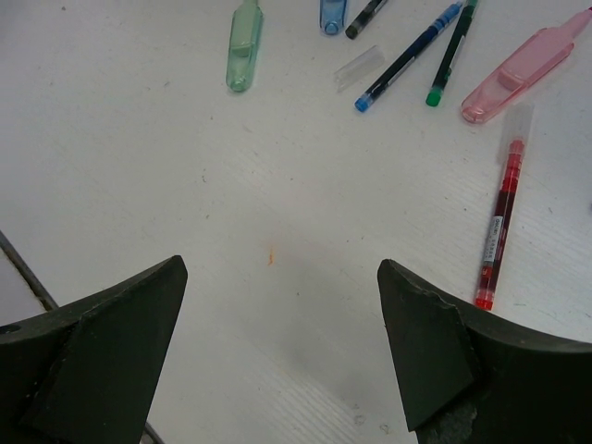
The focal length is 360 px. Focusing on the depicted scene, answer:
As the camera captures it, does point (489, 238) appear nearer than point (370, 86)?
Yes

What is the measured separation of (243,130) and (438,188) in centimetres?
15.9

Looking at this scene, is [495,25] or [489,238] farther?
[495,25]

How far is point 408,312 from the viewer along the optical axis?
113 millimetres

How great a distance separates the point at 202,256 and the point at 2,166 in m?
0.253

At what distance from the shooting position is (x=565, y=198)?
0.735ft

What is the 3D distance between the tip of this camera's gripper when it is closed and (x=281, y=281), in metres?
0.107

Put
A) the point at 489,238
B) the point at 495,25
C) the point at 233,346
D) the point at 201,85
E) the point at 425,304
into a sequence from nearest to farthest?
the point at 425,304
the point at 489,238
the point at 233,346
the point at 495,25
the point at 201,85

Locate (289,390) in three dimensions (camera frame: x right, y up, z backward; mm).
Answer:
(-4, -105, -231)

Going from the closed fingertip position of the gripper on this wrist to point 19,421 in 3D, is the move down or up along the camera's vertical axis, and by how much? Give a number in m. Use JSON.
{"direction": "down", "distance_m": 0.019}

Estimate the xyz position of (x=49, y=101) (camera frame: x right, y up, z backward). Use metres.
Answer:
(-0.255, 0.130, -0.370)

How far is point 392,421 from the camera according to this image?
0.697ft

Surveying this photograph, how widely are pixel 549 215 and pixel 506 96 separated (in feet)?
0.283

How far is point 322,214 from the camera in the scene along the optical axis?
261mm

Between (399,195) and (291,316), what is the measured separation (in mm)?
111

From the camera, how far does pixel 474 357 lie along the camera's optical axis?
72 millimetres

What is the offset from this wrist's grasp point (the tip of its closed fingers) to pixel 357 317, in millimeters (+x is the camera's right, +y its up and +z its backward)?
(46, -42, -85)

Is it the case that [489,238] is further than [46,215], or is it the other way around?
[46,215]

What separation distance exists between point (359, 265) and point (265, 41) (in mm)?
218

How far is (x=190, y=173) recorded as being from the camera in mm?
300

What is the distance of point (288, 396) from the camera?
0.231 m

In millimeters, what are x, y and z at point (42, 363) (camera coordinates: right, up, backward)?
(-47, -25, -67)

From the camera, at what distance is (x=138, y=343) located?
4.24 inches

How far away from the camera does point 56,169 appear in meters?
0.339

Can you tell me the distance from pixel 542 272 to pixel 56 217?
0.380 m

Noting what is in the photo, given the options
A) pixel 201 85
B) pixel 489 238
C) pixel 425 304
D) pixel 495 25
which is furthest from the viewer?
pixel 201 85

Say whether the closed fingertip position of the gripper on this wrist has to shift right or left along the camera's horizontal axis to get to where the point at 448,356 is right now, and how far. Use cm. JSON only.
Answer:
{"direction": "right", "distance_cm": 4.2}
